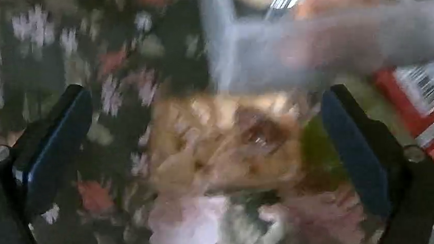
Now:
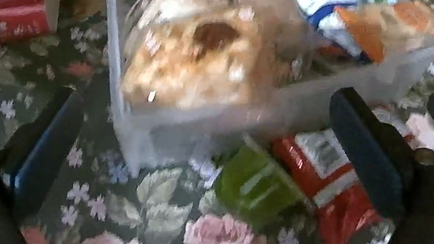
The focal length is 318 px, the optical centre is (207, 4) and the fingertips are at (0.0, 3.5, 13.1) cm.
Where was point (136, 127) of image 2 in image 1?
[242, 37]
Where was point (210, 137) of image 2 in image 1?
[311, 63]
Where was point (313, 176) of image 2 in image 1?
[417, 113]
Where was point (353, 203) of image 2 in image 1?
out of view
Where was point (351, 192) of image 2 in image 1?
out of view
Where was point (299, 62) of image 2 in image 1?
out of view
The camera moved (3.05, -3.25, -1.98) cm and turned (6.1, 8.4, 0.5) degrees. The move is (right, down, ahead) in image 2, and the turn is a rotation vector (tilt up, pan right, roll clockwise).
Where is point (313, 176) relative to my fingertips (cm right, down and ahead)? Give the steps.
Same point in image 1: (417, 113)
Lens distortion: too large to triangulate
Depth by eye ≈ 17.1 cm
Right of the camera ≈ 6.7 cm
Down from the camera ≈ 10.9 cm
Offset = (right, down, depth) - fingertips = (6.7, 10.9, 17.1) - (0.0, 3.5, 13.1) = (6.7, 7.4, 4.0) cm
Is that point where the fingertips would close? no
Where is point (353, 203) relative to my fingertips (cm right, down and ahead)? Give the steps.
Same point in image 1: out of view, so can't triangulate
Depth by eye ≈ 14.7 cm
Right of the camera ≈ 8.7 cm
Down from the camera ≈ 11.8 cm
Offset = (right, down, depth) - fingertips = (8.7, 11.8, 14.7) - (0.0, 3.5, 13.1) = (8.7, 8.3, 1.6) cm
Is that point where the fingertips would close? no
